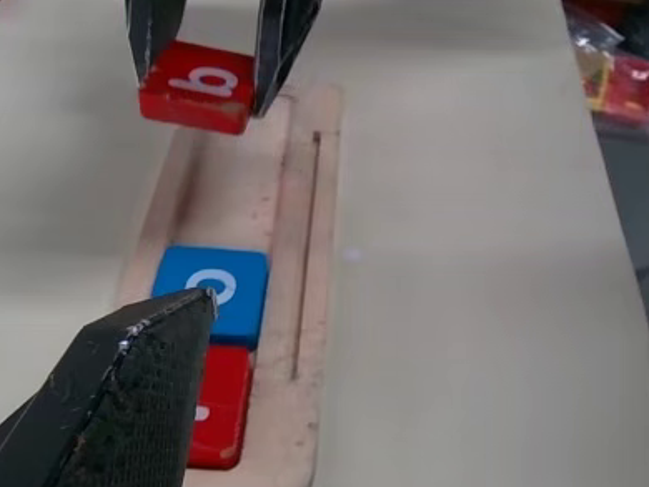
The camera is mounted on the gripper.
point (152, 218) camera range ... 21.6 cm
true distance point (312, 441) to point (511, 29) ... 24.1 cm
point (511, 29) depth value ... 32.3 cm
greater camera distance (point (187, 416), point (561, 393)) ... Point (561, 393)
point (420, 213) depth estimate ... 23.1 cm
distance from camera to point (456, 291) ... 20.9 cm
